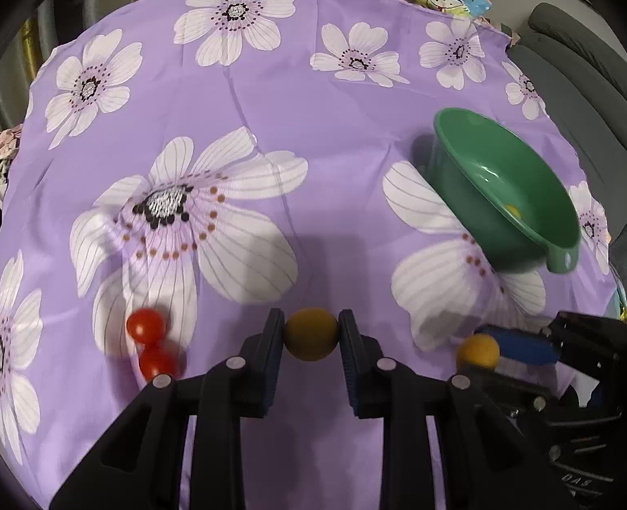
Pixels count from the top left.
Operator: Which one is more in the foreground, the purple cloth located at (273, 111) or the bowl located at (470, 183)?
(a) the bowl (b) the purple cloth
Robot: a
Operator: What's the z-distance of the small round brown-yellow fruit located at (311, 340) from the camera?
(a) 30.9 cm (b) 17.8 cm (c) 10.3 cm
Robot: c
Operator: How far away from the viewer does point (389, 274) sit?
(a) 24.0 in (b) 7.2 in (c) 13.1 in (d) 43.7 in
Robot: b
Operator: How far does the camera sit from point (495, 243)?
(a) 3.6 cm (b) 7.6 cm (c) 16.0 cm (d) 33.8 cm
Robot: c
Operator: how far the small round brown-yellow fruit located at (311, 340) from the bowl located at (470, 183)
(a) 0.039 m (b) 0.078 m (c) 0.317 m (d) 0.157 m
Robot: d
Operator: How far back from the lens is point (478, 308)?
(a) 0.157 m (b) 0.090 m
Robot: a
